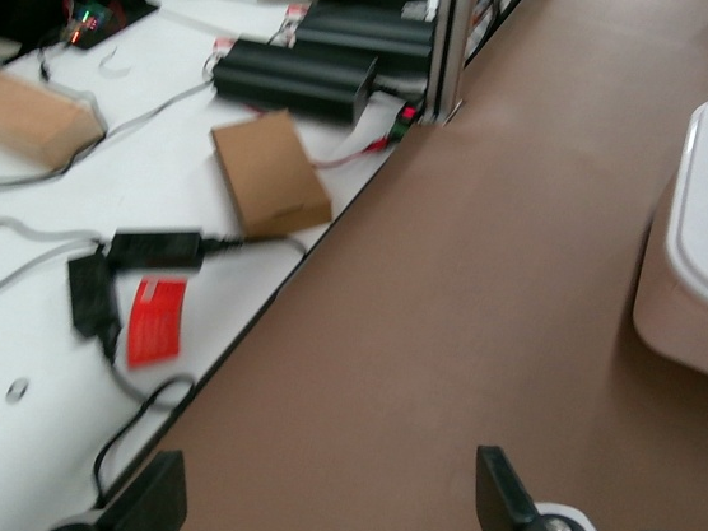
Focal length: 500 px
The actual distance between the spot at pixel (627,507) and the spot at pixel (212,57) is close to 36.7 inches.
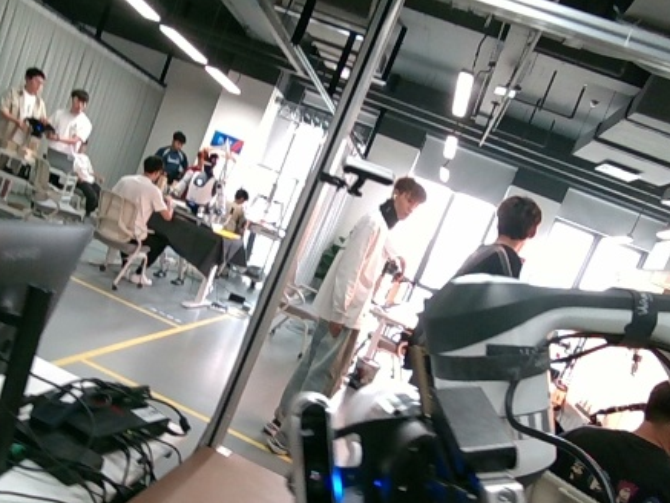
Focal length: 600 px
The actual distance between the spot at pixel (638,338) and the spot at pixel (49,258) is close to 36.8 inches.
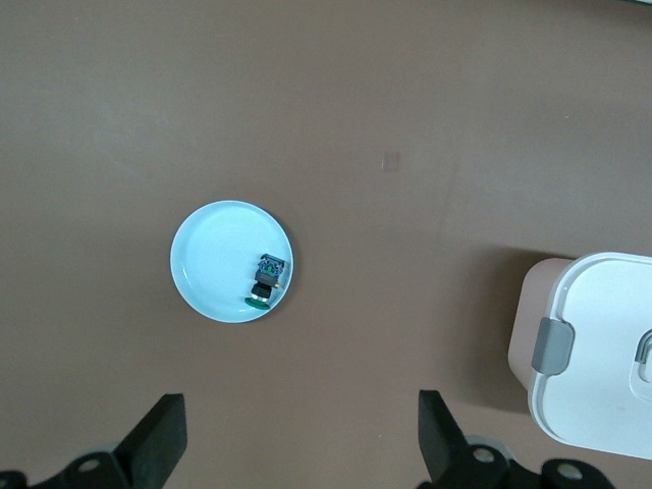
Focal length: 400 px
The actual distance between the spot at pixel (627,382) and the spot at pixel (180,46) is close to 28.9 inches.
